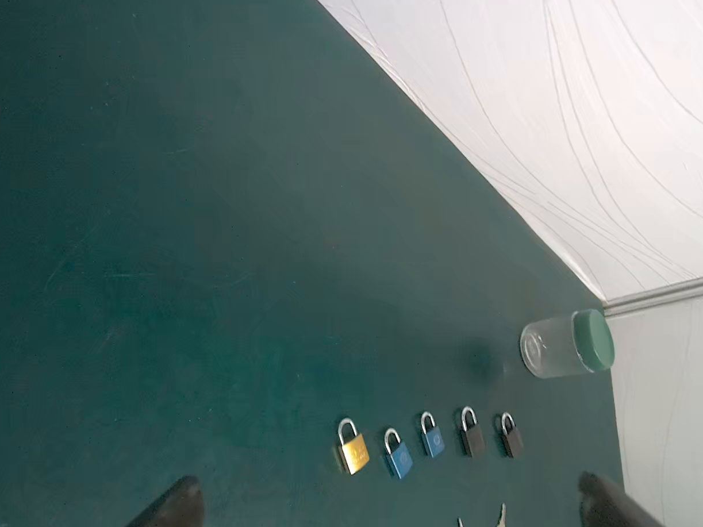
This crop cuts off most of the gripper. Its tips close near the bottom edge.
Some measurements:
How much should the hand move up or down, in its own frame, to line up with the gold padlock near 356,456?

Down: 21.1 cm

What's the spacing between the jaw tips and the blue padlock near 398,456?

~31.3 cm

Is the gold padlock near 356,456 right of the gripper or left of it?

Left

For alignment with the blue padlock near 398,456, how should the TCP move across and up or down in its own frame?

Right: 1.2 cm; down: 23.2 cm

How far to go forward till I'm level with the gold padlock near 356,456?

~19.3 cm

